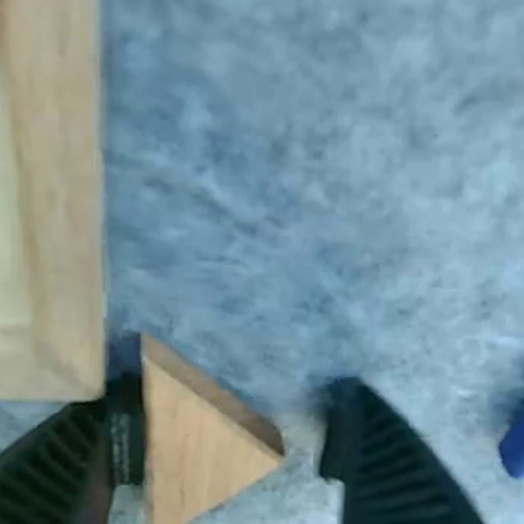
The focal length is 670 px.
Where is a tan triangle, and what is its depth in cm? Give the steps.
Location: (210, 448)
Edges: (146, 438), (278, 434)
Apparent span = √((278 - 146)² + (438 - 434)²) = 132 px
Actual span ≈ 2.2 cm
Distance from the camera = focal length · actual span / apparent span = 670 · 2.2 / 132 = 11.2 cm
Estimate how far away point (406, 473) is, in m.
0.094
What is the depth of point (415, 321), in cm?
9.9
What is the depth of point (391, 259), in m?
0.091
